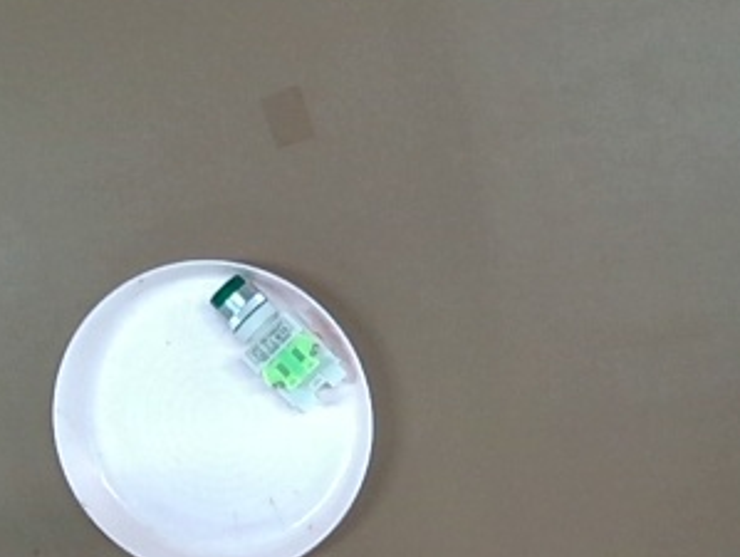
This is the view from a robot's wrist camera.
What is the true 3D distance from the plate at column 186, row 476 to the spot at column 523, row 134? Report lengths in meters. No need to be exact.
0.28 meters.

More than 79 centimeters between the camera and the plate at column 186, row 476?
No.

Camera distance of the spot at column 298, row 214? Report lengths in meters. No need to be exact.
0.56 meters.

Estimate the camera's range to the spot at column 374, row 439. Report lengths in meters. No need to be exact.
0.55 meters.

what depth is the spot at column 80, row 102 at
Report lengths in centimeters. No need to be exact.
57 centimeters.

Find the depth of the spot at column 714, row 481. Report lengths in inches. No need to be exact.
21 inches.

